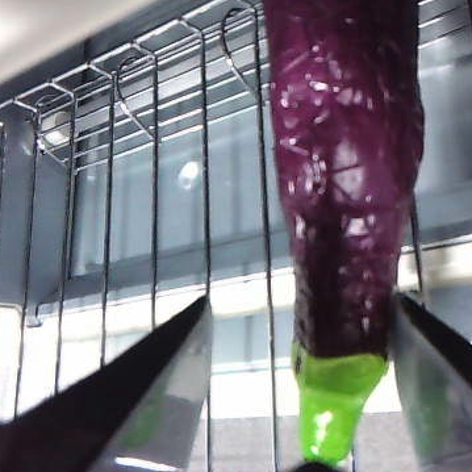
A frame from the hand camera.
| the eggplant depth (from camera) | 0.106 m |
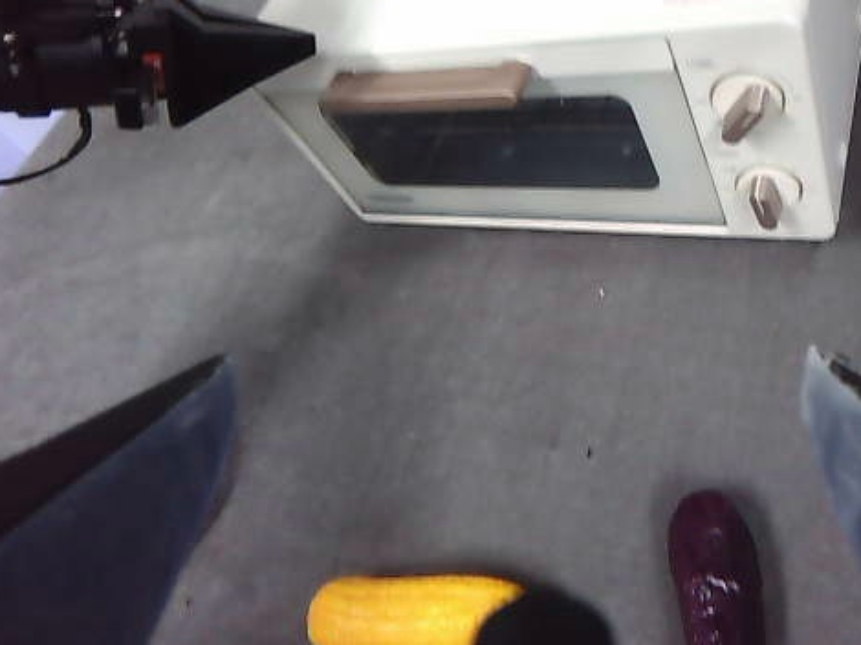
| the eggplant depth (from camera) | 0.398 m |
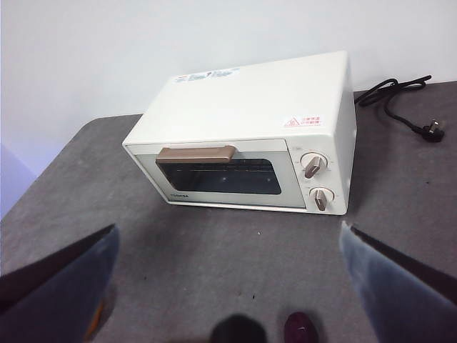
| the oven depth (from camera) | 0.476 m |
